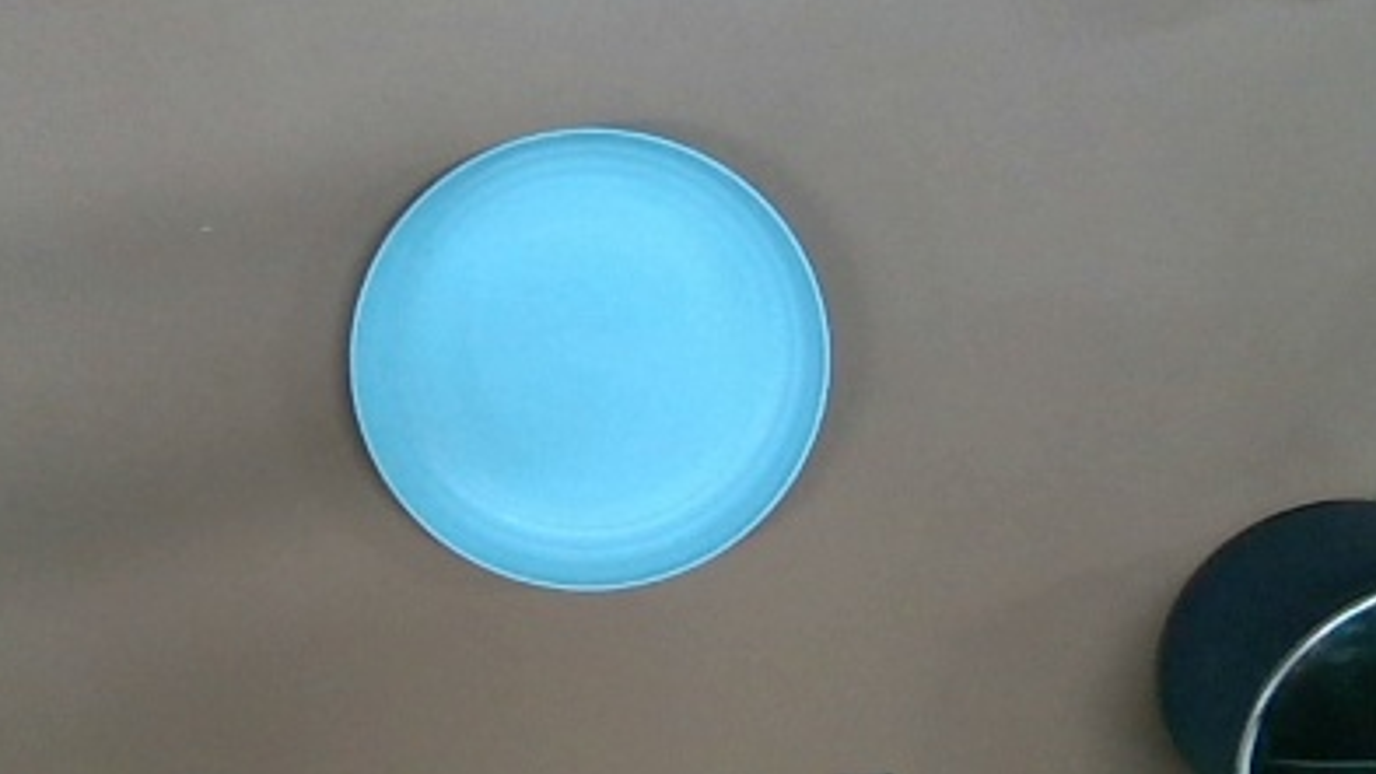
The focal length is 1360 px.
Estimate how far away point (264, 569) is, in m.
0.612
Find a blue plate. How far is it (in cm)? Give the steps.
Pixel: (586, 334)
Edges: (351, 360), (828, 360)
Span in the image = 828 - 351 = 477 px
Actual span ≈ 20.2 cm
Distance = focal length × actual span / span in the image = 1360 × 20.2 / 477 = 57.6 cm
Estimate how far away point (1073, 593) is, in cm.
61.0
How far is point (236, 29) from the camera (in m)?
0.561
